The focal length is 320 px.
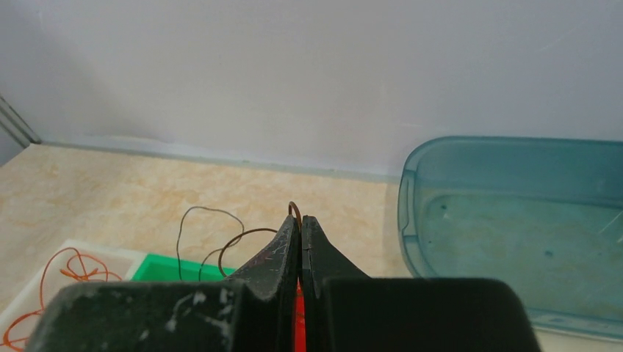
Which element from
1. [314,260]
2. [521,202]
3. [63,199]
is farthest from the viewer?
[63,199]

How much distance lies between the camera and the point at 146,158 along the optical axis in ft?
2.032

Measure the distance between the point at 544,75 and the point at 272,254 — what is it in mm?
418

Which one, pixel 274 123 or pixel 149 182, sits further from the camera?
pixel 149 182

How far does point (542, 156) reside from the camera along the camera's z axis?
0.423 metres

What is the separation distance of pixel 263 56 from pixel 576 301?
0.485 m

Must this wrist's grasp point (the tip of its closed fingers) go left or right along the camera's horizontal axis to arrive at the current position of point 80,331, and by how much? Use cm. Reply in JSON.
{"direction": "left", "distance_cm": 1.8}

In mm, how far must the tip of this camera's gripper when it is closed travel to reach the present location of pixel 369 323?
119

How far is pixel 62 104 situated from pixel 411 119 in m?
0.669

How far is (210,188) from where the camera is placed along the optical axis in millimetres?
542

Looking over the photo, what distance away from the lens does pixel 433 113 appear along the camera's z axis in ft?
1.441

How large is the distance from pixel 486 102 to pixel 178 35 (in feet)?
1.420

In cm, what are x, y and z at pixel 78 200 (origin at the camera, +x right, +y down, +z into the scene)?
(-41.2, 3.9, 55.4)

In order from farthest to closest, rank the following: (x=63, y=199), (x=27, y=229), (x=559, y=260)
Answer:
(x=63, y=199)
(x=27, y=229)
(x=559, y=260)

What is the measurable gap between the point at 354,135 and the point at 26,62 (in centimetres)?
60.5

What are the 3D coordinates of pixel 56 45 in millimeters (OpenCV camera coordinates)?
(-425, -221, 524)

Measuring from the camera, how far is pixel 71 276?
381 mm

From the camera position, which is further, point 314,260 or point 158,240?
point 158,240

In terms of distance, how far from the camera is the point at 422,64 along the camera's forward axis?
1.291ft

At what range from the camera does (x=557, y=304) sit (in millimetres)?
351

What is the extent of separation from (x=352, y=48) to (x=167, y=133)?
1.307 feet

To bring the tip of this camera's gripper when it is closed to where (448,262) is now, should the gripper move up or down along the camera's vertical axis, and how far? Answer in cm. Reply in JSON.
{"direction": "down", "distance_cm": 8.7}

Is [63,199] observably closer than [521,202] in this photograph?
No

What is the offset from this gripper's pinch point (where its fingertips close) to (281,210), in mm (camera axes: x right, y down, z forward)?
(-43, 30, 342)

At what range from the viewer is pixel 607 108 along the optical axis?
1.230 ft

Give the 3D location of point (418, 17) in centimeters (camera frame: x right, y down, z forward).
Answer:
(12.1, -18.2, 35.7)

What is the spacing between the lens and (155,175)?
58.0cm
